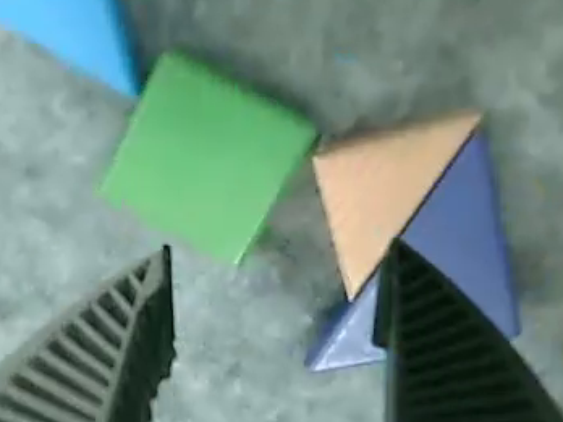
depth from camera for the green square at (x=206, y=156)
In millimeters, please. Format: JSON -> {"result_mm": 146}
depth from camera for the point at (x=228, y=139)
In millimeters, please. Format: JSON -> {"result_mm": 145}
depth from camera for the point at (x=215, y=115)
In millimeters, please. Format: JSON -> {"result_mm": 144}
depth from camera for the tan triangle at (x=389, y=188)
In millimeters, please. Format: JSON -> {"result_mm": 148}
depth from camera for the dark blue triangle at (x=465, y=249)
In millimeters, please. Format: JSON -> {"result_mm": 154}
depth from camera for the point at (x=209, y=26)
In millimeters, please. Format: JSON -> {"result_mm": 142}
